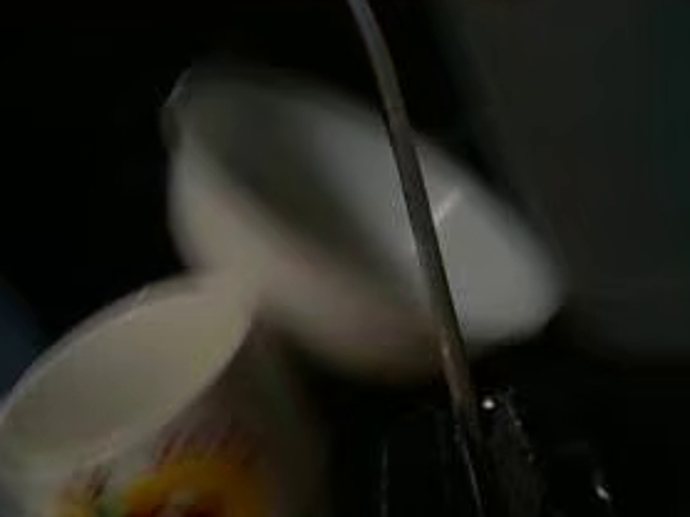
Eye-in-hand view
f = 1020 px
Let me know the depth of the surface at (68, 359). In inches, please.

It's roughly 13.7 inches from the lens.

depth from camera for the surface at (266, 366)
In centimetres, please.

About 31.0 centimetres.

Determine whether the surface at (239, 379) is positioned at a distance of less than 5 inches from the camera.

no

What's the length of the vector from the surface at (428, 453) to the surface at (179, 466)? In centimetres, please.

Best guess: 21.5 centimetres.

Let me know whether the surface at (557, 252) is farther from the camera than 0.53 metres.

no

